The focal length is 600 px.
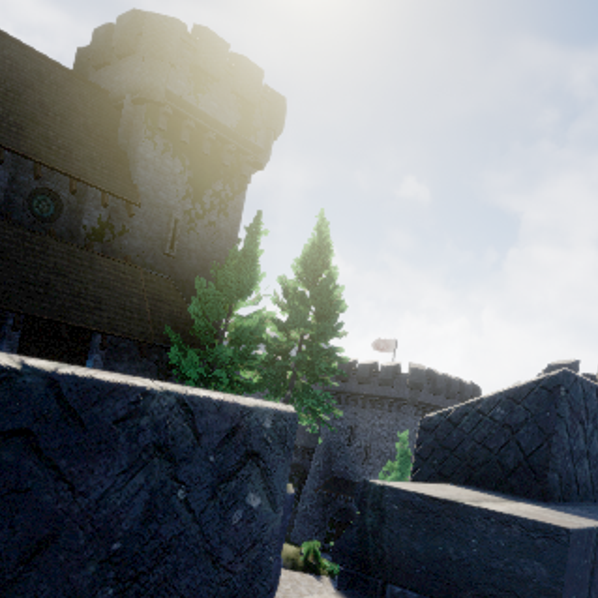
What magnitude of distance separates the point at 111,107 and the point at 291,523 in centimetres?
4641

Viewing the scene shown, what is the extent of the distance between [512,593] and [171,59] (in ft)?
97.9

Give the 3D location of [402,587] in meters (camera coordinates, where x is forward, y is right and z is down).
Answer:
(3.10, 0.57, 1.61)

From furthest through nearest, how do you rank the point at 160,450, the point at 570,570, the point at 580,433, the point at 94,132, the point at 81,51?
the point at 81,51 → the point at 94,132 → the point at 580,433 → the point at 570,570 → the point at 160,450

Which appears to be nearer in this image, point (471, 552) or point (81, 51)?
point (471, 552)

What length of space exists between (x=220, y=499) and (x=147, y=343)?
23.8 meters

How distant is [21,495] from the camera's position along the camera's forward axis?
1.52 m

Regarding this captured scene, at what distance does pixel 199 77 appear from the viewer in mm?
30779

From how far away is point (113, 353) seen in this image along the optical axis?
24.6 m

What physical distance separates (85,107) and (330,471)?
117 feet

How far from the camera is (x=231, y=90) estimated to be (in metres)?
32.0

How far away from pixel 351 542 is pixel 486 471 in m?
1.44

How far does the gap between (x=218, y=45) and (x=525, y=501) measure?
3045 cm

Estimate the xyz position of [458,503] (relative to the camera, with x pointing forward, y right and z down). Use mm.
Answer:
(3008, 853, 1098)

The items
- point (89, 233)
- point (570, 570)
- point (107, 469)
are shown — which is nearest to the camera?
point (107, 469)

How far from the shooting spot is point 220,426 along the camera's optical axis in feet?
6.31

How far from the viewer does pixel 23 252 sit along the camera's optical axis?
77.1ft

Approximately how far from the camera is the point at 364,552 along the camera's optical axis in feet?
11.0

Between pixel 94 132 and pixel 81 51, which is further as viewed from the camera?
pixel 81 51

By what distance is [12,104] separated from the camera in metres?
26.5

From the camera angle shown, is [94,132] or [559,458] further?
[94,132]

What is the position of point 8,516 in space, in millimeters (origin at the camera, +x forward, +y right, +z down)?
(1494, -689, 532)

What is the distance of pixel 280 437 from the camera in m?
2.10
